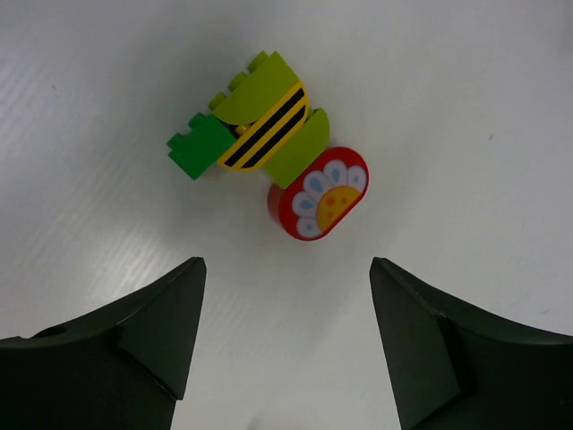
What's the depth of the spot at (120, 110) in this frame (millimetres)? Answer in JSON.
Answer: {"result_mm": 197}
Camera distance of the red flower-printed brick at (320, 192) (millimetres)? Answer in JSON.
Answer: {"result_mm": 207}
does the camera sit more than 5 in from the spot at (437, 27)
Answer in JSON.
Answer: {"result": true}
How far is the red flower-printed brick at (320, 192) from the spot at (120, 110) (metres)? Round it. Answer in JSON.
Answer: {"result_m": 0.12}
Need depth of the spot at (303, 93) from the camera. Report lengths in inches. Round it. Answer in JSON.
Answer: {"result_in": 8}
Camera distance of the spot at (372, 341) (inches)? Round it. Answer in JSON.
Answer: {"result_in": 11}
